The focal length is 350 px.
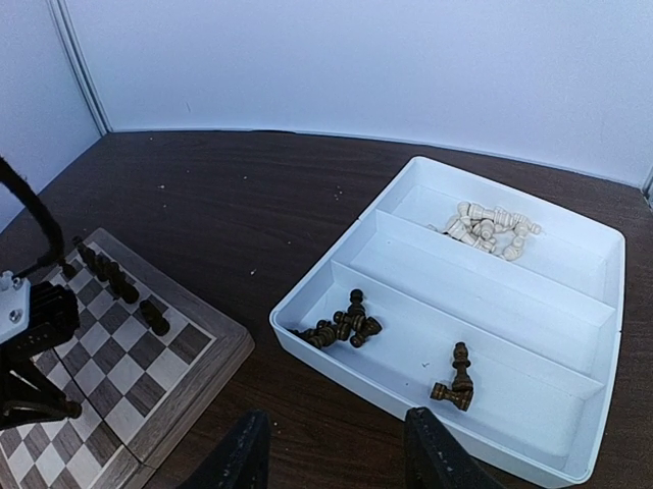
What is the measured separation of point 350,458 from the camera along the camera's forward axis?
0.218 m

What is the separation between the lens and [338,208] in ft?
1.351

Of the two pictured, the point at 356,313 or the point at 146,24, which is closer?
the point at 356,313

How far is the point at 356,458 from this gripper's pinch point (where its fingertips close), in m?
0.164

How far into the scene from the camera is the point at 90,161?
60.4 centimetres

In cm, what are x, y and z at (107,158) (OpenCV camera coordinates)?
(-45.9, -17.1, 59.4)

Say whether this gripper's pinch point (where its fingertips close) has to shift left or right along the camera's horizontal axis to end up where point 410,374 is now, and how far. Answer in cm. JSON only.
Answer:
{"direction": "right", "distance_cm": 6.1}

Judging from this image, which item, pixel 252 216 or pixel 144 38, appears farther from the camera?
pixel 144 38

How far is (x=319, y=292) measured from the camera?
31.1 cm

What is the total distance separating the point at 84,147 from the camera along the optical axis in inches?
27.31

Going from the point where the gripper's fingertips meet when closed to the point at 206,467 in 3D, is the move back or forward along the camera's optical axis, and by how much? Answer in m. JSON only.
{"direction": "back", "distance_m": 0.032}

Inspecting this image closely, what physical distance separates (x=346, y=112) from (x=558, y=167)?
358mm

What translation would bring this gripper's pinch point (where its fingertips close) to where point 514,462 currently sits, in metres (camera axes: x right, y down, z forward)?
(0.121, 0.093, 0.085)

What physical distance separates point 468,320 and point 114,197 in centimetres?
53.5

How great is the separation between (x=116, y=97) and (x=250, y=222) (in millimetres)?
572

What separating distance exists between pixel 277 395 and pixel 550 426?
0.223 meters

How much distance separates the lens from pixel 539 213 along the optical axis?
1.115ft

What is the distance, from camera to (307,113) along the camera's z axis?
560 millimetres

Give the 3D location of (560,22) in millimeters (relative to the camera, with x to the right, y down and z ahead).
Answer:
(305, -292, 327)

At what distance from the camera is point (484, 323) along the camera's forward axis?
0.926 ft

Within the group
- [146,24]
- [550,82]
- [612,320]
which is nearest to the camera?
[612,320]

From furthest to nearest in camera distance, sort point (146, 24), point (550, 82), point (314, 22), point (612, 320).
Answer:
1. point (146, 24)
2. point (314, 22)
3. point (550, 82)
4. point (612, 320)

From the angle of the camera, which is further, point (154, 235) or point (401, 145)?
point (401, 145)

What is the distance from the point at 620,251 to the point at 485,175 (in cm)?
21.3

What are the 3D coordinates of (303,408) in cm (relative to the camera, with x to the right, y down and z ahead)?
(-2.2, 13.0, 25.0)

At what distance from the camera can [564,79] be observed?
0.377 meters

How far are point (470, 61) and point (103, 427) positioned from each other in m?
0.592
